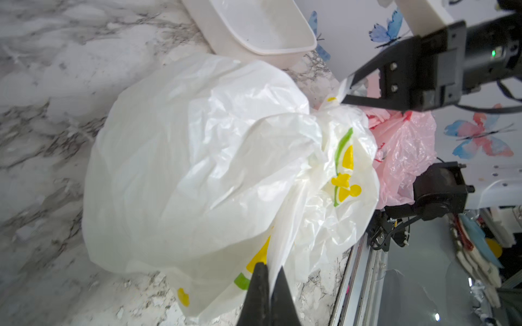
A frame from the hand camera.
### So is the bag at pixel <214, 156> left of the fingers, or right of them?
left

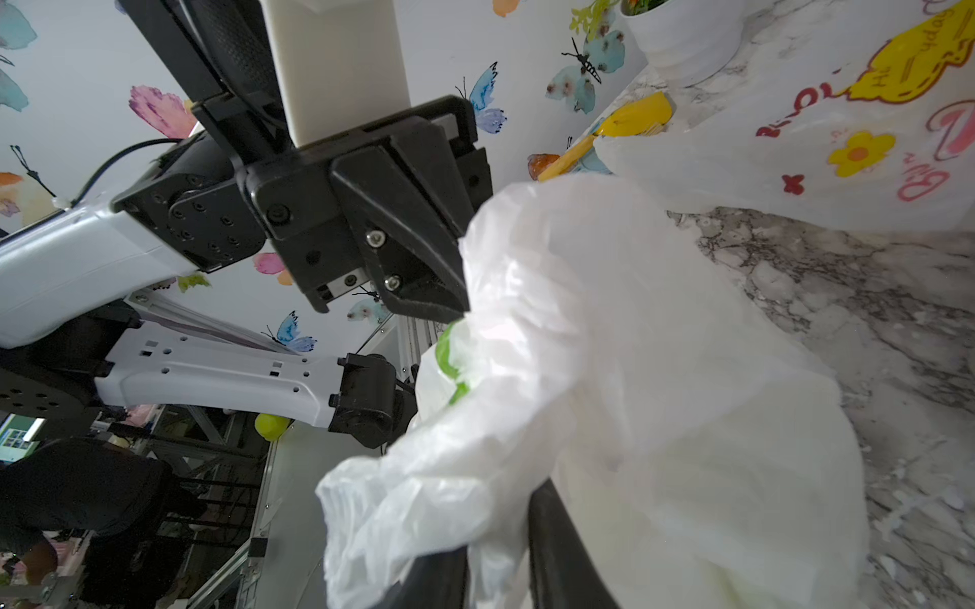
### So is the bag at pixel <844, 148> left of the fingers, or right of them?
right

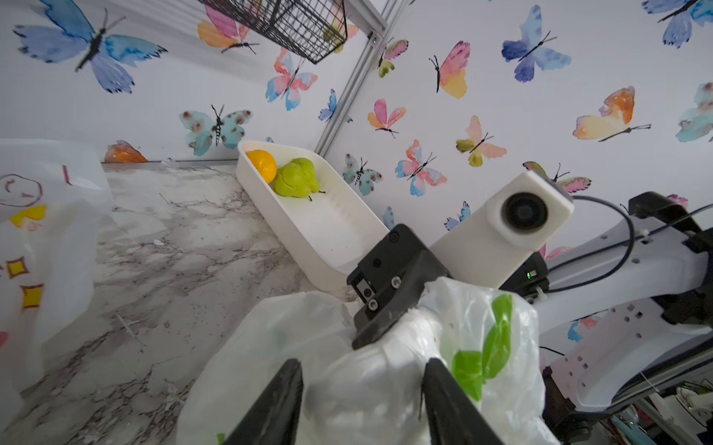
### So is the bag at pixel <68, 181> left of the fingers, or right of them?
left

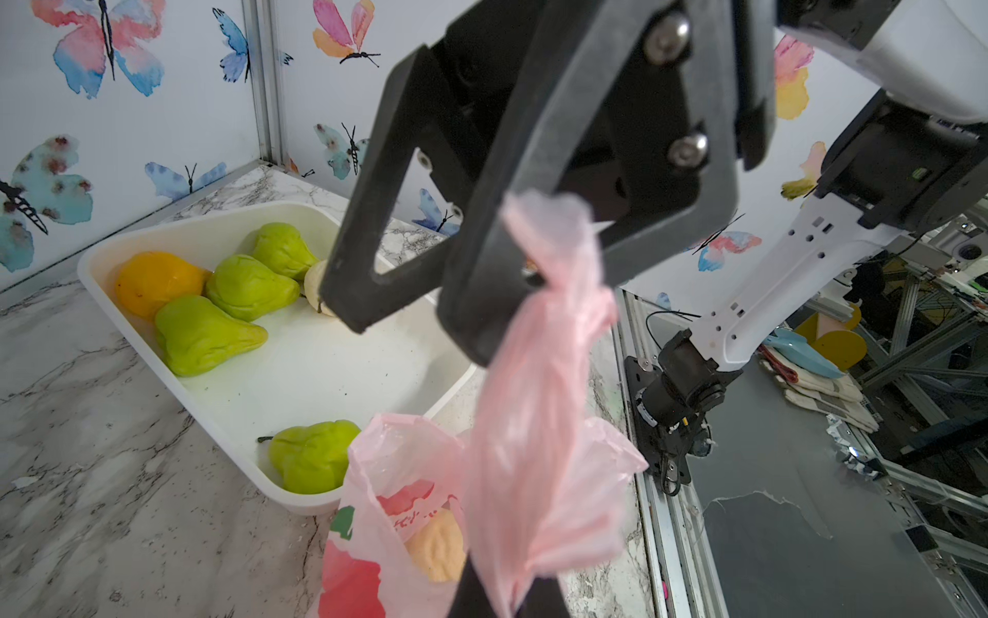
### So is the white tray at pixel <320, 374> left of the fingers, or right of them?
left

